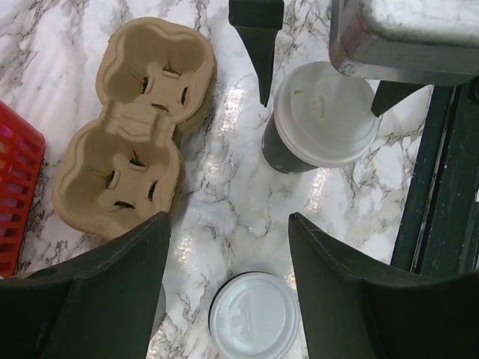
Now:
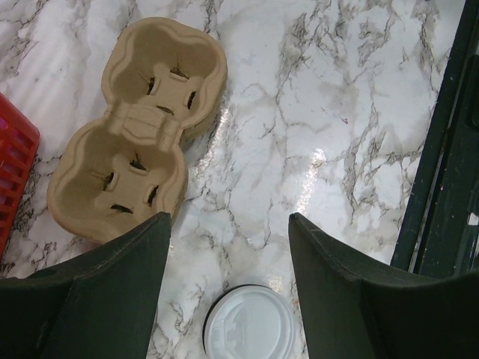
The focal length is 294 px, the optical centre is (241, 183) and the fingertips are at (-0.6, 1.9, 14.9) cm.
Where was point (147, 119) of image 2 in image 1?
[141, 117]
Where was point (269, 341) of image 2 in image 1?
[275, 325]
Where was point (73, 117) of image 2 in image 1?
[75, 120]
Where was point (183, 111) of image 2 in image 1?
[177, 106]
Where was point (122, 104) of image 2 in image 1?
[117, 104]
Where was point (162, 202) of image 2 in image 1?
[159, 196]
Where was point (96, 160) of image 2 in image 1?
[96, 160]
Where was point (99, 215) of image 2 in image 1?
[102, 212]
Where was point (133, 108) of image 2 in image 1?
[127, 107]
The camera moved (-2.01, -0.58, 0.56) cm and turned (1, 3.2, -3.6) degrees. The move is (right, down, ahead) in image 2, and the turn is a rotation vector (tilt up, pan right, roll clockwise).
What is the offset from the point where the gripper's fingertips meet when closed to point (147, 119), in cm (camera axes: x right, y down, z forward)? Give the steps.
Match in image 1: (141, 117)
Lens distortion: small
Corrected for the turn = (141, 117) rotated by (-1, -3.2, 3.6) degrees = (127, 114)
Shift in x = 127 - 147 = -20 px
Pixels from centre = 127 - 241 = -114 px
Depth = (focal length * move right - pixels from centre * move ahead) / shift = (294 * (-2.01) - (-114) * 0.56) / (-20) = (-590.94 - (-63.84)) / (-20) = -527.1 / (-20) = 26.4 cm
Right of the camera = (x - centre x) * depth / focal length = (147 - 241) * 26.4 / 294 = -8.4 cm
Down from the camera = (y - centre y) * depth / focal length = (119 - 183) * 26.4 / 294 = -5.7 cm
From the fingertips = (right, down, depth) - fingertips = (-8.4, -5.7, 26.4) - (-0.6, 1.9, 14.9) = (-7.8, -7.6, 11.5) cm
Would closing now pinch that exact spot? no
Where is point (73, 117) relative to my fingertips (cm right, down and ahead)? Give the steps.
Match in image 1: (75, 120)
Lens distortion: small
Corrected for the turn = (75, 120) rotated by (-1, -3.2, 3.6) degrees = (58, 112)
Shift in x = 58 - 73 = -15 px
Pixels from centre = 58 - 241 = -183 px
Depth = (focal length * move right - pixels from centre * move ahead) / shift = (294 * (-2.01) - (-183) * 0.56) / (-15) = (-590.94 - (-102.48)) / (-15) = -488.46 / (-15) = 32.6 cm
Right of the camera ~ -18.8 cm
Down from the camera ~ -7.4 cm
From the fingertips = (right, down, depth) - fingertips = (-18.8, -7.4, 32.6) - (-0.6, 1.9, 14.9) = (-18.2, -9.3, 17.7) cm
Would closing now pinch that exact spot? no
